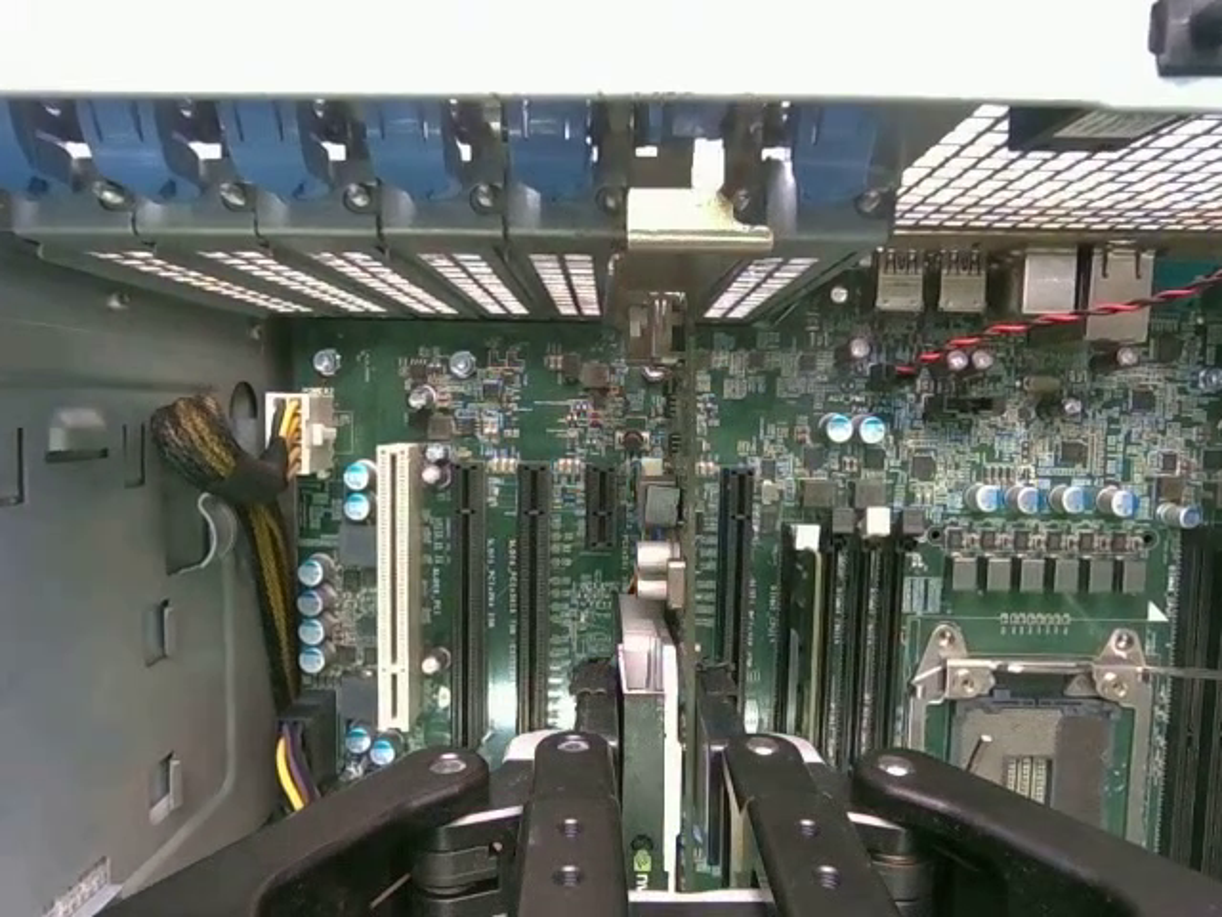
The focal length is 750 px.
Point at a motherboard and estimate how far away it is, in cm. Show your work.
Position in the image: (940, 535)
Endpoints: (298, 501), (1180, 571)
Size in the image = √((1180 − 298)² + (571 − 501)²) = 885 px
True size ≈ 27.7 cm
Depth = focal length × true size / size in the image = 750 × 27.7 / 885 = 23.5 cm
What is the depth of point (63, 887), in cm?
15.0
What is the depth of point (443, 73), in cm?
8.0
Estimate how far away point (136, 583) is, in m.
0.17
